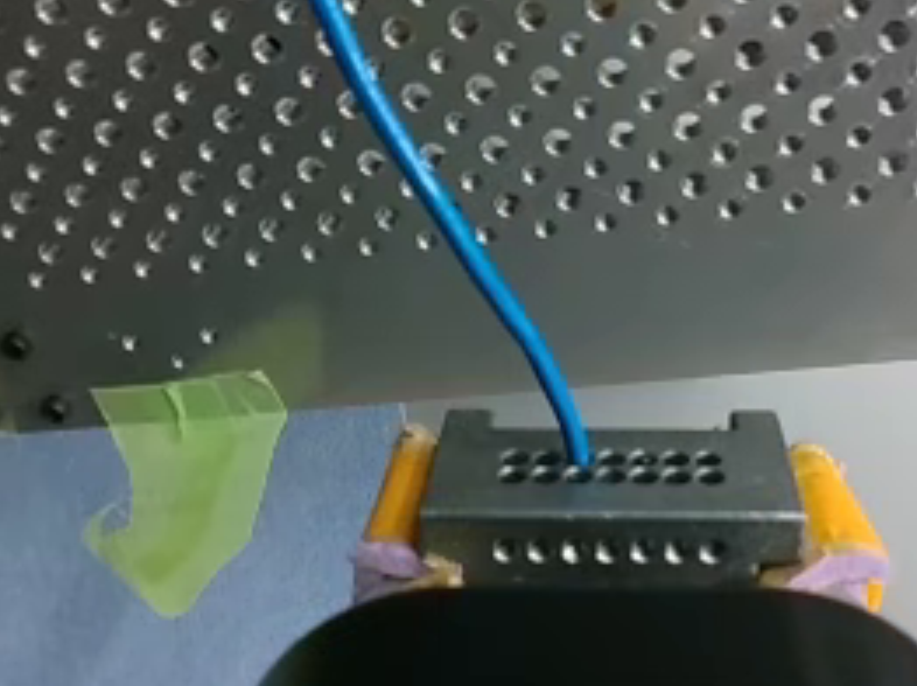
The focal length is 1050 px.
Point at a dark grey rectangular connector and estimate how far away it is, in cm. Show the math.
Location: (680, 512)
Edges: (425, 497), (799, 501)
Apparent size = √((799 - 425)² + (501 - 497)²) = 374 px
True size ≈ 3.9 cm
Distance = focal length · true size / apparent size = 1050 · 3.9 / 374 = 10.9 cm
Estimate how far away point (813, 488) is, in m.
0.120
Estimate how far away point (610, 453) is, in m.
0.119
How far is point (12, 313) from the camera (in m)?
0.380
